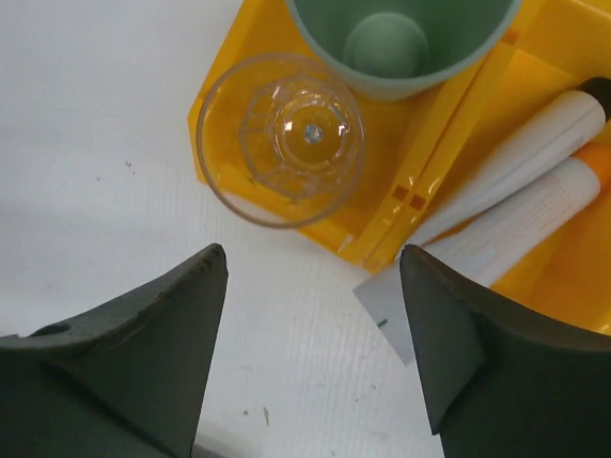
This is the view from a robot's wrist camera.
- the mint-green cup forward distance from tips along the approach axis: 180mm
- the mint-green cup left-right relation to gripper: Right
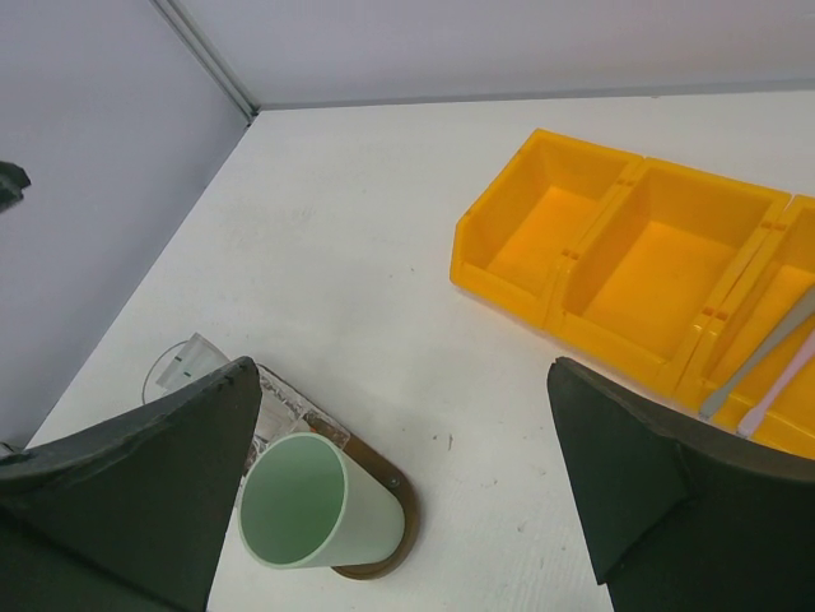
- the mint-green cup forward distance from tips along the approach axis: 48mm
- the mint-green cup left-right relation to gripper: Left
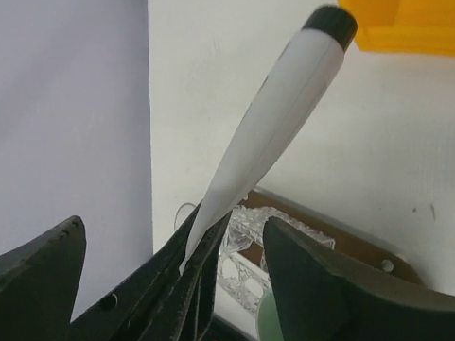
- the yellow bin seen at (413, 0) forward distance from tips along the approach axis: 264mm
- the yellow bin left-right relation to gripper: Right
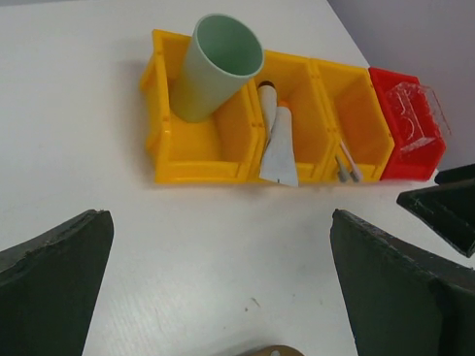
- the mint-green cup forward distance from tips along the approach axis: 338mm
